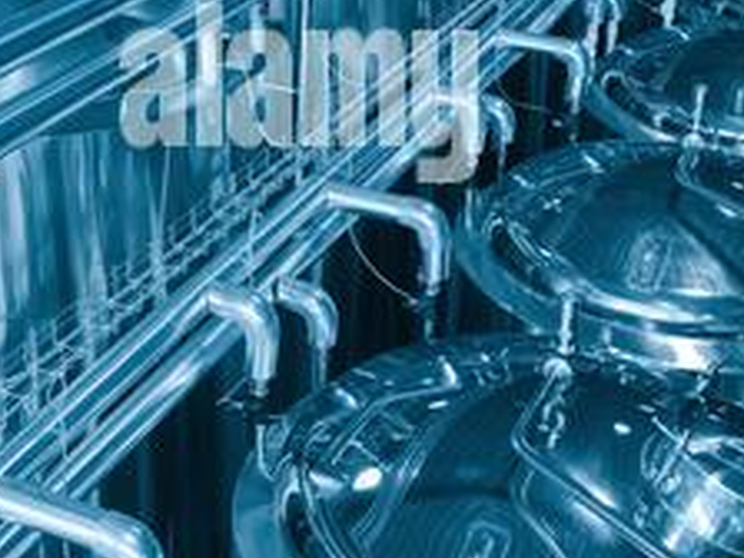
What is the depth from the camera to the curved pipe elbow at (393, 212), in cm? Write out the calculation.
Edges: (330, 186), (440, 288)
True span across the view ≈ 23.7 cm
Span in the image = √((440 − 330)² + (288 − 186)²) = 150 px
Focal length ≈ 1360 px
Depth = focal length × true span / span in the image = 1360 × 23.7 / 150 = 214.9 cm
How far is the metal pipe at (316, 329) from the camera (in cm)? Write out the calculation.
Edges: (280, 280), (326, 381)
True span across the view ≈ 16.5 cm
Span in the image = √((326 − 280)² + (381 − 280)²) = 111 px
Depth = focal length × true span / span in the image = 1360 × 16.5 / 111 = 202.2 cm
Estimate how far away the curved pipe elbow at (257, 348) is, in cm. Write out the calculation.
Edges: (212, 288), (267, 395)
True span across the view ≈ 16.6 cm
Span in the image = √((267 − 212)² + (395 − 288)²) = 120 px
Depth = focal length × true span / span in the image = 1360 × 16.6 / 120 = 188.1 cm
